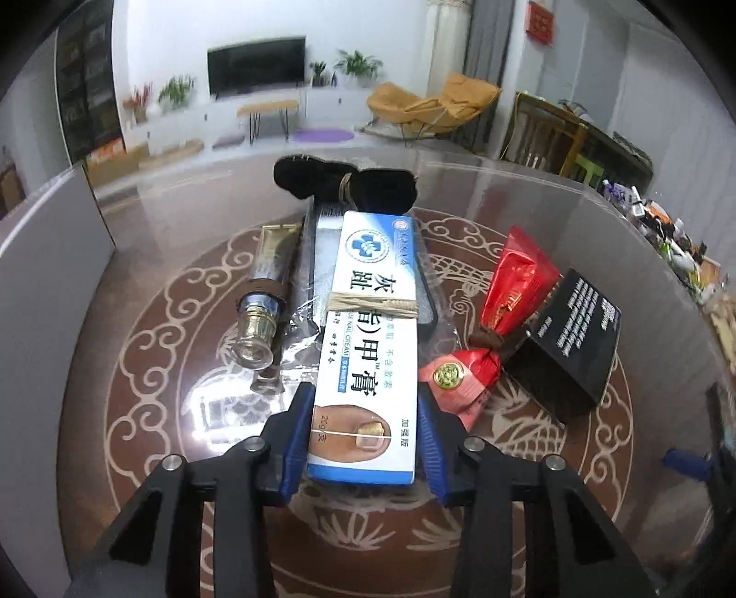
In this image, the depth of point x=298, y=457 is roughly 8.0 centimetres.
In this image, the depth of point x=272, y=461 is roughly 7.0 centimetres.
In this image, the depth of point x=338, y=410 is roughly 10.0 centimetres.
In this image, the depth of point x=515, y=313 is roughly 10.6 centimetres.
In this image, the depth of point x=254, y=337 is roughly 11.6 centimetres.
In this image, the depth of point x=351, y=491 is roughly 9.8 centimetres.
